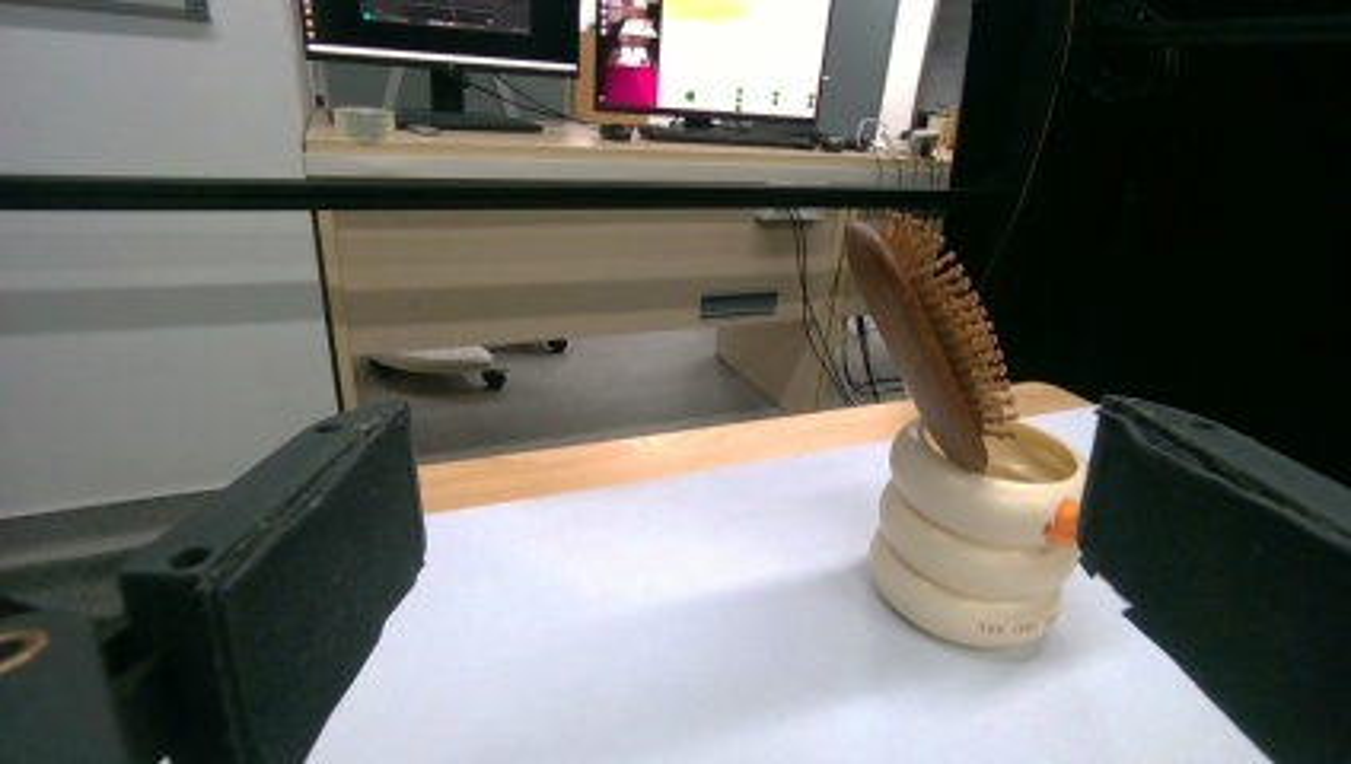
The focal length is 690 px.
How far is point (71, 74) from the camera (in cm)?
105.3
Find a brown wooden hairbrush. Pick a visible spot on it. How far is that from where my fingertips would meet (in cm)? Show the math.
Where the fingertips would meet: pixel (735, 427), depth ≈ 11.4 cm
Brown wooden hairbrush: pixel (925, 310), depth ≈ 29.9 cm
Forward = object depth - fingertip depth = 29.9 - 11.4 = 18.5 cm
Right of the fingertips ≈ 9.8 cm
Down from the fingertips ≈ -3.8 cm
Distance = √(forward² + right² + down²) = √(18.5² + 9.8² + (-3.8)²) = 21.3 cm
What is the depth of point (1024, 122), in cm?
139.1
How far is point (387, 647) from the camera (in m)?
0.335
